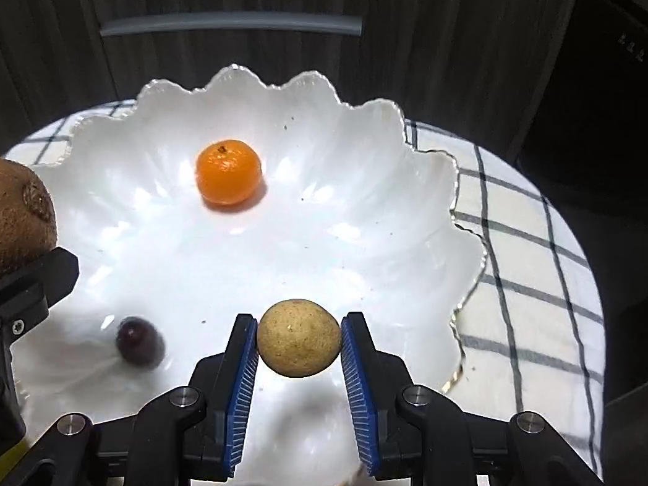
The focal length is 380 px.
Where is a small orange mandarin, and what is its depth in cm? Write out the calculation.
Position in the image: (229, 171)
Endpoints: (195, 182), (262, 169)
Span in pixels = sqrt((262 - 195)^2 + (182 - 169)^2) = 68 px
Physical span ≈ 4.7 cm
Depth = focal length * physical span / span in pixels = 380 * 4.7 / 68 = 26.3 cm
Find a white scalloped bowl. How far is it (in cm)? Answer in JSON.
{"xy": [355, 195], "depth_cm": 26.0}
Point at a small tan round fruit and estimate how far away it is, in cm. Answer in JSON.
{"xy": [299, 338], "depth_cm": 10.4}
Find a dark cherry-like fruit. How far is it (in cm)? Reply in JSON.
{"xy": [140, 341], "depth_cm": 18.7}
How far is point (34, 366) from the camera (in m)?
0.156
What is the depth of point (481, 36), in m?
0.621
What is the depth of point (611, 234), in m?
0.813
